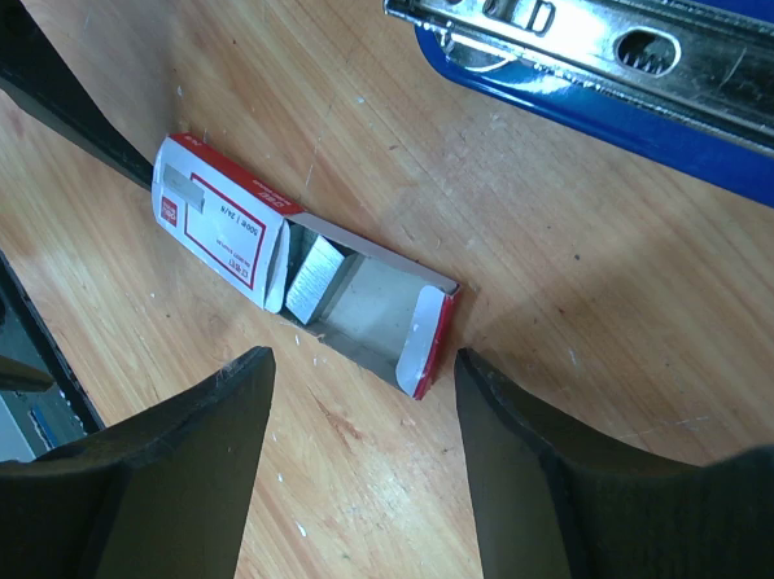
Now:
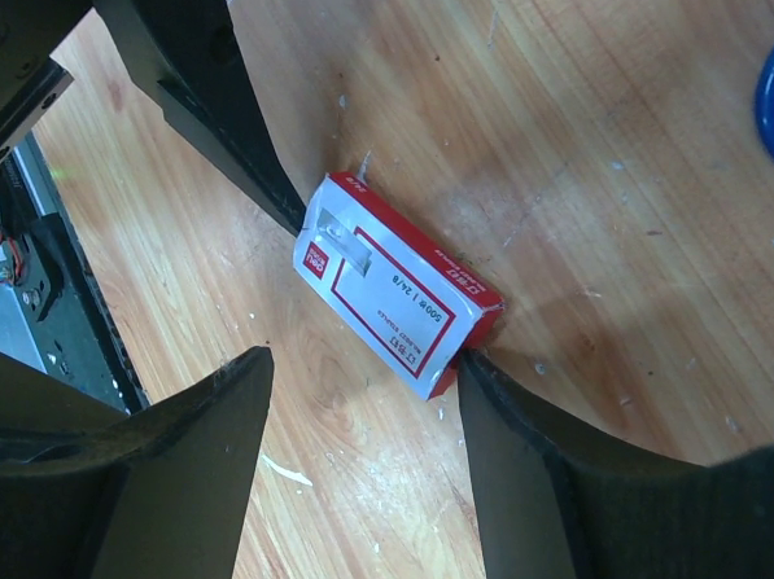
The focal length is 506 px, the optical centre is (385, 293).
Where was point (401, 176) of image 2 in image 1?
[230, 144]
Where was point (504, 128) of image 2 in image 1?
[287, 88]
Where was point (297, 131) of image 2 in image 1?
[154, 124]
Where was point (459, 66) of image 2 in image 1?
[249, 45]
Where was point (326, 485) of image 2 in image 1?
hidden
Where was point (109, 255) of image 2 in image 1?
[36, 272]
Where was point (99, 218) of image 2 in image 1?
[25, 243]
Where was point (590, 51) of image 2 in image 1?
[325, 15]
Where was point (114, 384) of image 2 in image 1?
[62, 394]
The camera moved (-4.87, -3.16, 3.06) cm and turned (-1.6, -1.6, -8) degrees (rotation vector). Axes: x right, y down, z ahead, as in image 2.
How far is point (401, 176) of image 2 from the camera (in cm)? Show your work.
Match in image 1: (230, 144)
Lens distortion: small
Corrected for the turn = (230, 144) rotated by (1.6, 1.6, 8) degrees = (267, 110)
Disparity in x = 267 − 401 = -134 px
Pixels from centre = 267 − 385 = -118 px
Depth = (focal length × move right − pixels from centre × move ahead) ÷ disparity = (506 × (-4.87) − (-118) × 3.06) ÷ (-134) = (-2464.22 − (-361.08)) ÷ (-134) = -2103.14 ÷ (-134) = 15.7 cm
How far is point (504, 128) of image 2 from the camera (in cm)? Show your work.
Match in image 1: (287, 88)
Lens distortion: small
Corrected for the turn = (287, 88) rotated by (1.6, 1.6, 8) degrees = (331, 61)
Disparity in x = 331 − 504 = -173 px
Pixels from centre = 331 − 385 = -54 px
Depth = (focal length × move right − pixels from centre × move ahead) ÷ disparity = (506 × (-4.87) − (-54) × 3.06) ÷ (-173) = (-2464.22 − (-165.24)) ÷ (-173) = -2298.98 ÷ (-173) = 13.3 cm
